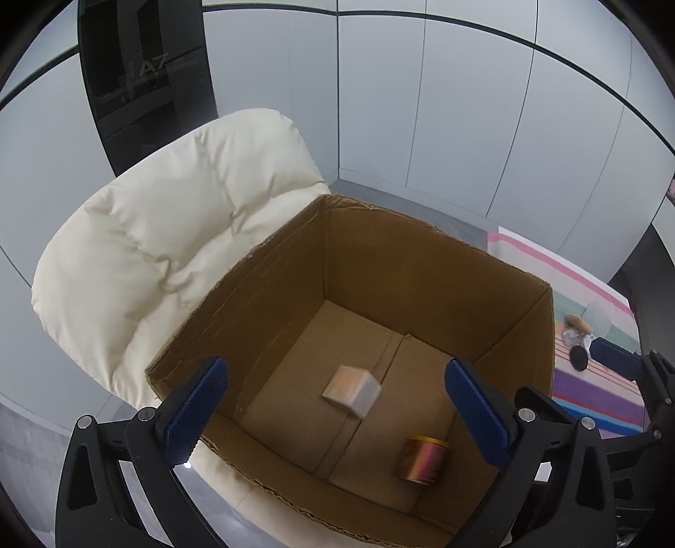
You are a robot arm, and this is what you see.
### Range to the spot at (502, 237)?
52 centimetres

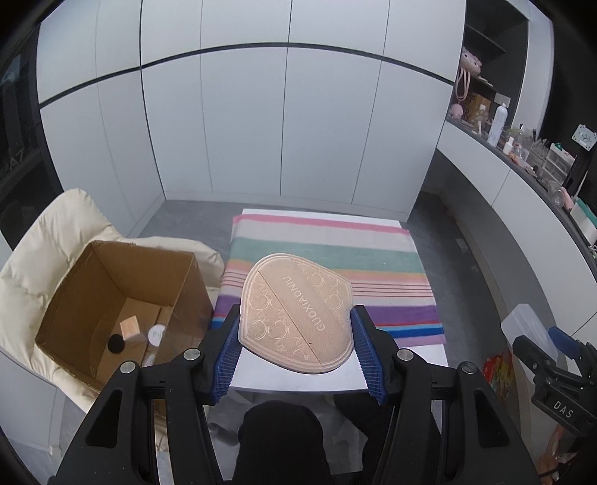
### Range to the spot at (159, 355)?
25 centimetres

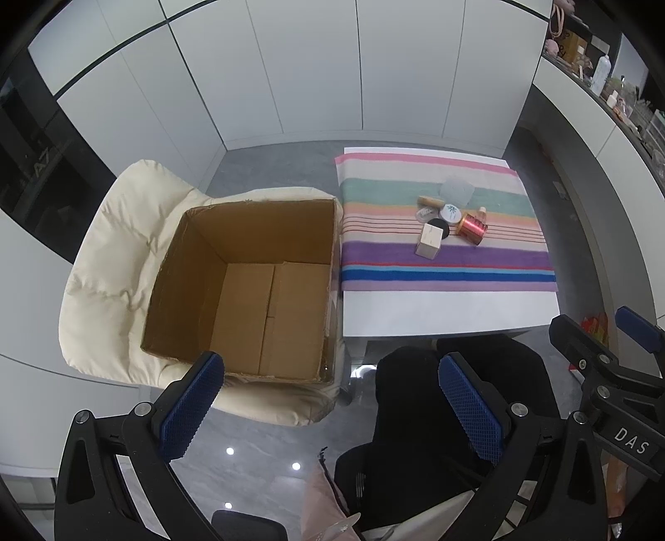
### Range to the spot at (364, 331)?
48 centimetres

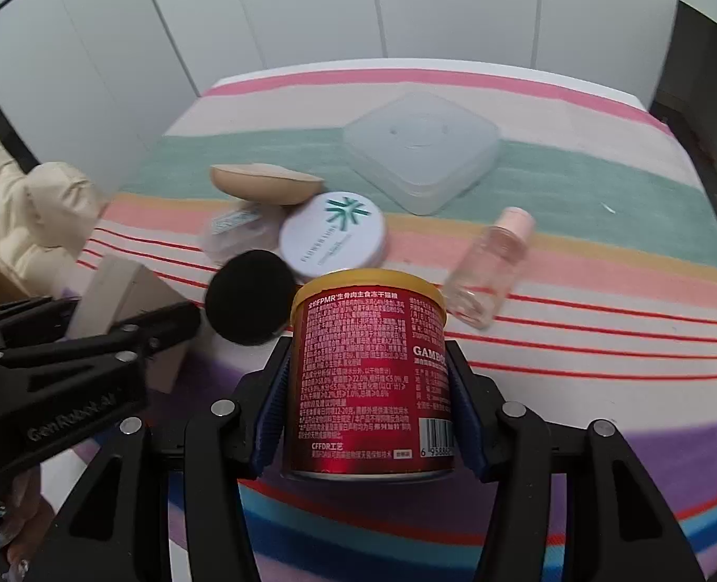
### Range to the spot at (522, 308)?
14 centimetres

